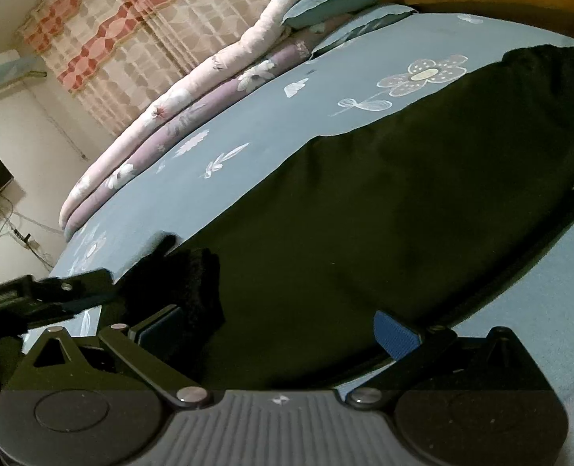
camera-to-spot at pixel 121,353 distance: 7.2cm
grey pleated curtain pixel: not found
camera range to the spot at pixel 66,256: 102.9cm
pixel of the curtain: 131,27
